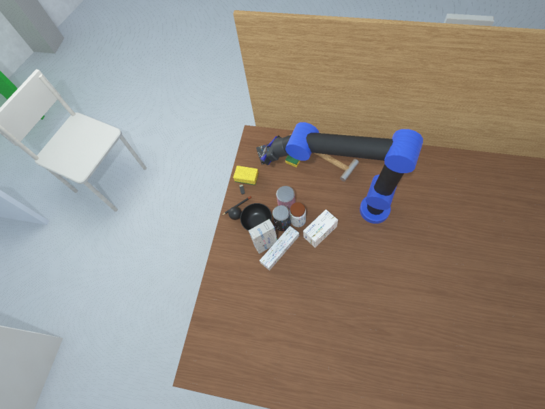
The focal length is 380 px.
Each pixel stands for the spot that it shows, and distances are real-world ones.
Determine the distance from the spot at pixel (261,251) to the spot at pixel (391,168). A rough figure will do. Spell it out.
two feet
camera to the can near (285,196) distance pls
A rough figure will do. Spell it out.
five feet
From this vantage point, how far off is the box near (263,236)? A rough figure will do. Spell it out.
five feet
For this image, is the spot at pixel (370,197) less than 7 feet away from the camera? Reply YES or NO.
YES
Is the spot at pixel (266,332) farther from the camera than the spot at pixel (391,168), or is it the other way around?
the spot at pixel (266,332)
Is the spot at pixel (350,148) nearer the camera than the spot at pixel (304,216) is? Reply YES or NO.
YES
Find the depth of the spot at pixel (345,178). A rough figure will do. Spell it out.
five feet
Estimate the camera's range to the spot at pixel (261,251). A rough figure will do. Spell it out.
five feet
